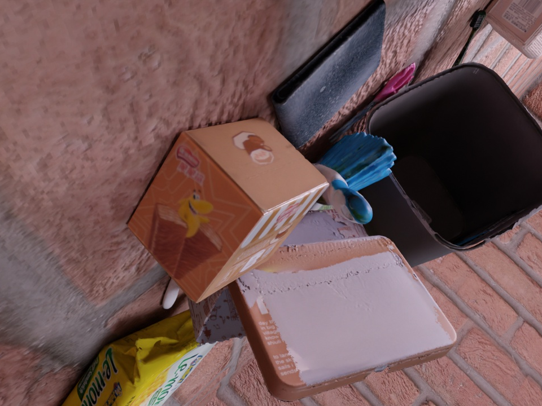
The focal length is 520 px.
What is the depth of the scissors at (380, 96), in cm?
59.0
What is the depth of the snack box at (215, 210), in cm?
37.5
